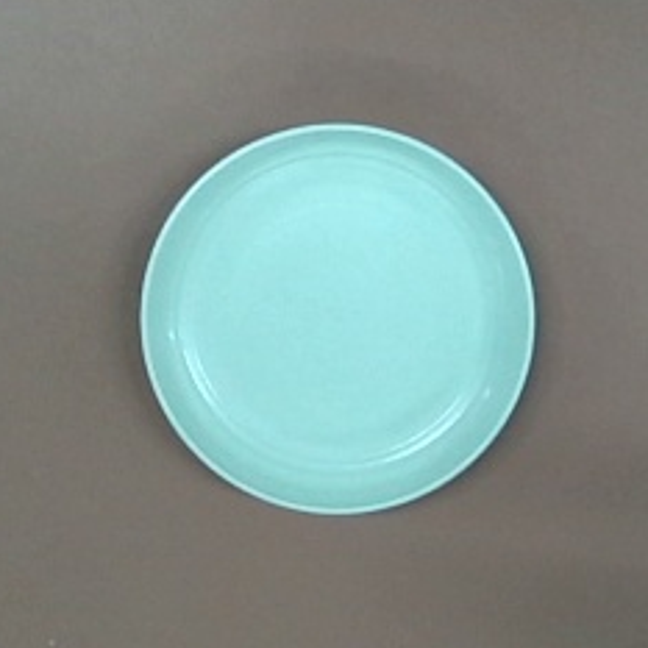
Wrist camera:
Q: For a two-finger grasp, how wide is the green plate? Measure in centimeters.
A: 19.9
Q: Along the viewing direction, how far away is the green plate? Measure in centimeters.
A: 56.3
